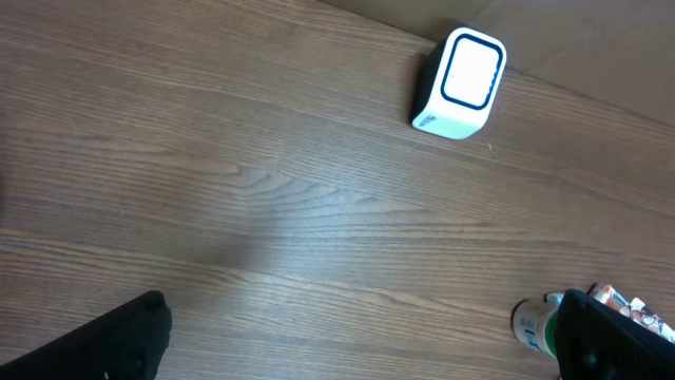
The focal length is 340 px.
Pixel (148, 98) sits 40.9 cm from the camera.
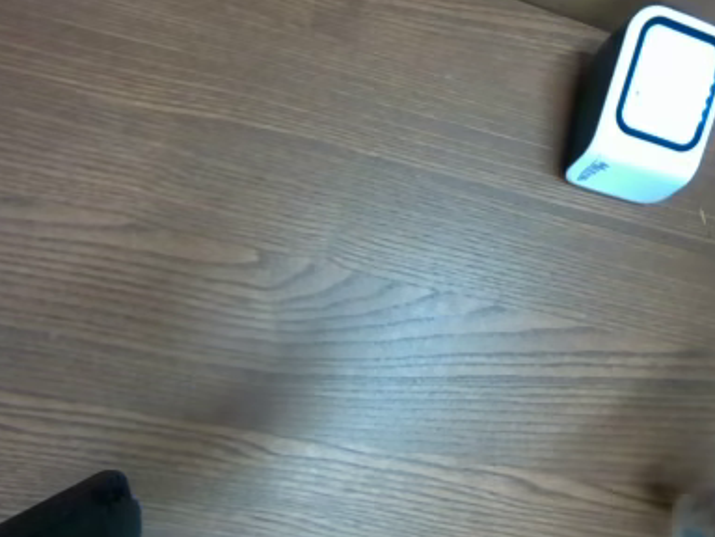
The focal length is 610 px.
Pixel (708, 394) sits 47.4 cm from the camera.
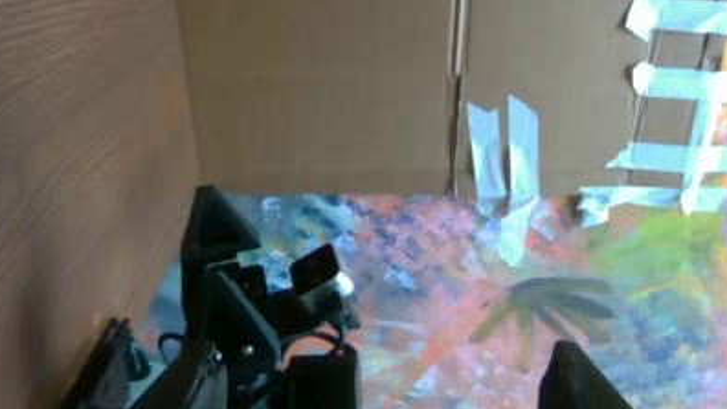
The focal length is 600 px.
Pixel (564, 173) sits 107.0 cm from the camera.
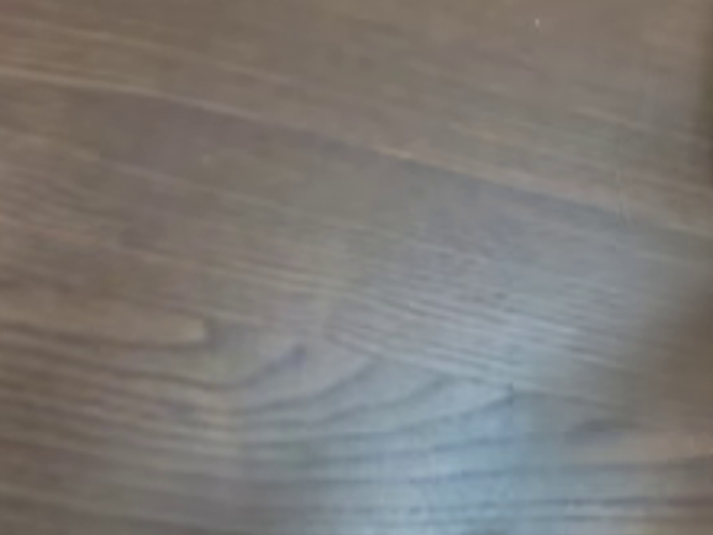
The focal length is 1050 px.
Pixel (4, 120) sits 45.3 cm from the camera.
